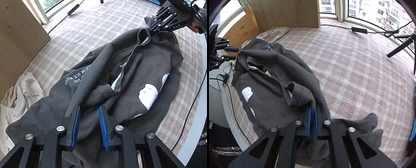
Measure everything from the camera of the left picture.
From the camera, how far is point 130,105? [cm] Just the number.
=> 19.1
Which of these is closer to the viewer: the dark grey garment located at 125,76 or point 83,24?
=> dark grey garment located at 125,76
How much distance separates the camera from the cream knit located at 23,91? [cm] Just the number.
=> 20.5
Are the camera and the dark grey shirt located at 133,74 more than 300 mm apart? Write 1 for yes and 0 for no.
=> 0
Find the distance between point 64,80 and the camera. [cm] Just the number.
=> 22.3
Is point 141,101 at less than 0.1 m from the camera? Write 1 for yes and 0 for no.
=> 0
